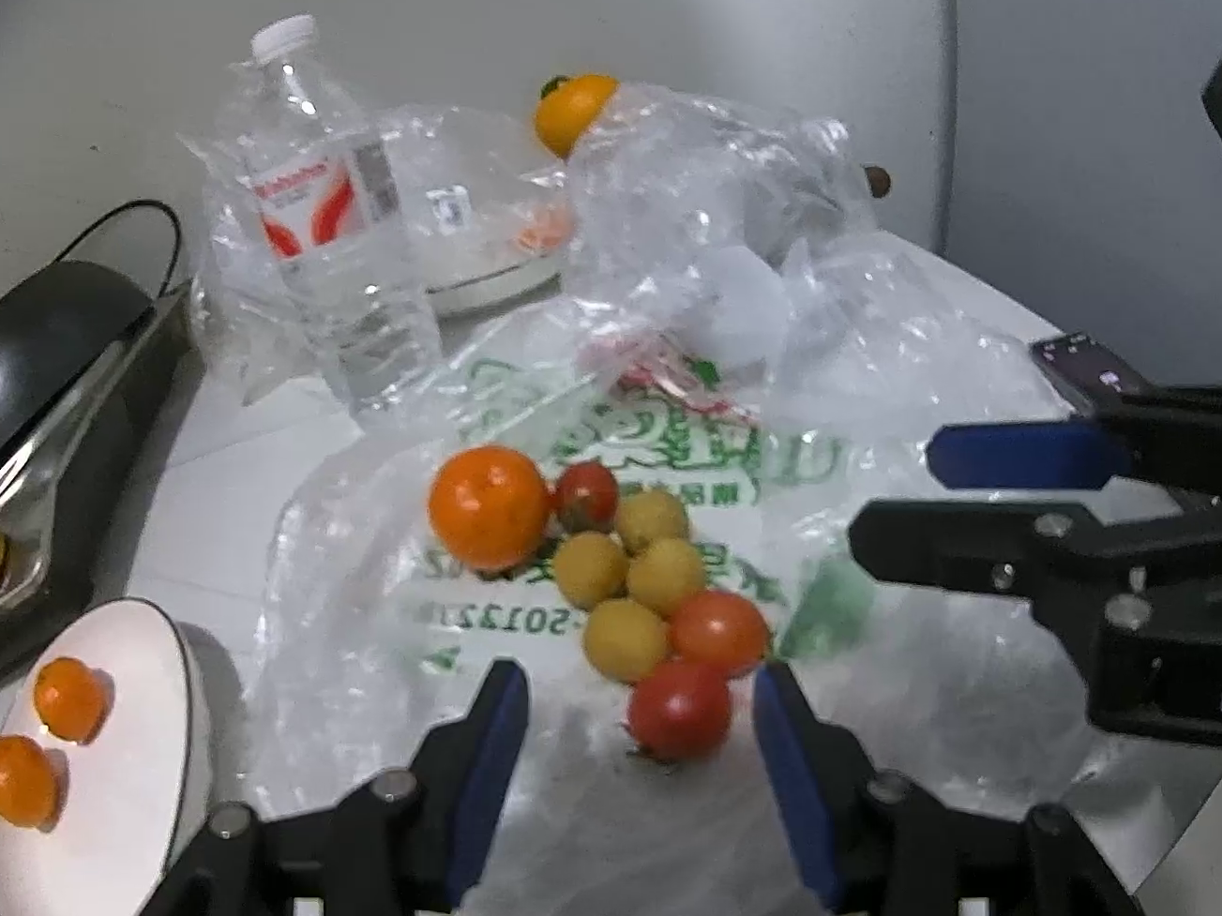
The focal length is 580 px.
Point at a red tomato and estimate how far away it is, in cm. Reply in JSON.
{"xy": [678, 708], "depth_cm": 14.3}
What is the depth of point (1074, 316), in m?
0.40
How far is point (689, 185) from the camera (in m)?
0.22
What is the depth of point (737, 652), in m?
0.16
